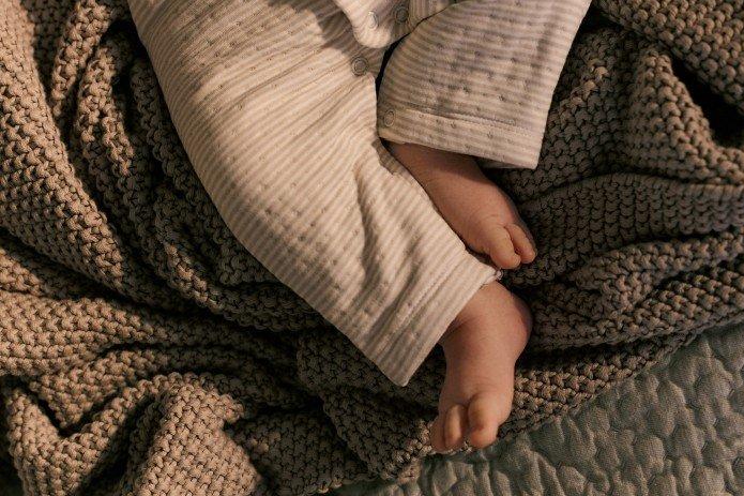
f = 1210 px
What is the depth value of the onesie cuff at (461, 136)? about 61.5 cm
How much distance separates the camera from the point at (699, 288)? about 60.1 cm
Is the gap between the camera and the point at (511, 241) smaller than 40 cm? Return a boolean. false
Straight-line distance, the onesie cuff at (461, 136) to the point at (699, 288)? about 14.0 cm
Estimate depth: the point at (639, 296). about 60.2 cm
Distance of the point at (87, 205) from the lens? about 64.6 cm
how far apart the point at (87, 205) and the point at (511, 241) about 22.6 cm
